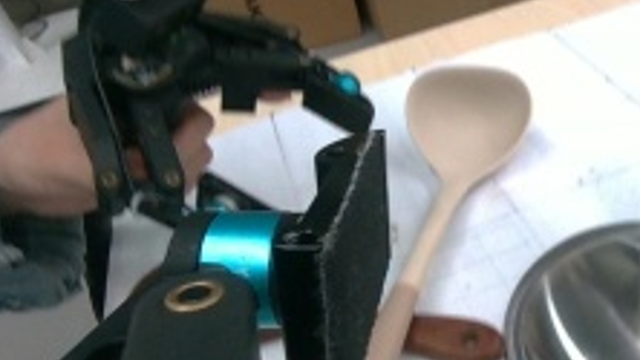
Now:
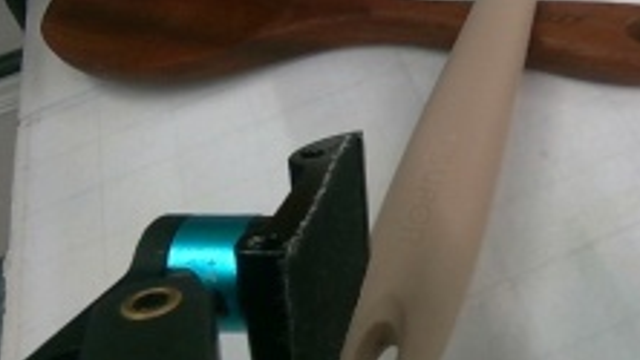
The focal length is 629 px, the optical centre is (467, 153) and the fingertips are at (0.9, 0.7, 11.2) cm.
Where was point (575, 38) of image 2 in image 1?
[432, 339]
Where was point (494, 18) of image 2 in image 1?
[388, 323]
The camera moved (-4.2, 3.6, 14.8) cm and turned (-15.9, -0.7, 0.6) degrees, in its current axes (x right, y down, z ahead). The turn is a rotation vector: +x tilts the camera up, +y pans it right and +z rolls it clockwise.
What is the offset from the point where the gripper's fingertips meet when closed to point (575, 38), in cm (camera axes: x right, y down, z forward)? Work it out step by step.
Same point in image 1: (432, 339)
Lens distortion: small
Corrected for the turn = (432, 339) rotated by (15.9, 0.7, -0.6) degrees = (442, 160)
Disparity in x = 442 - 575 = -133 px
Pixels from centre = 442 - 467 = -25 px
Depth = (focal length * move right - pixels from centre * move ahead) / disparity = (629 * (-4.2) - (-25) * 14.8) / (-133) = (-2641.8 - (-370)) / (-133) = -2271.8 / (-133) = 17.1 cm
Right of the camera = (x - centre x) * depth / focal length = (575 - 467) * 17.1 / 629 = 2.9 cm
Down from the camera = (y - centre y) * depth / focal length = (38 - 153) * 17.1 / 629 = -3.1 cm
Offset = (right, down, depth) - fingertips = (2.9, -3.1, 17.1) - (0.9, 0.7, 11.2) = (2.0, -3.8, 5.9) cm
Would the fingertips close on that exact spot? no
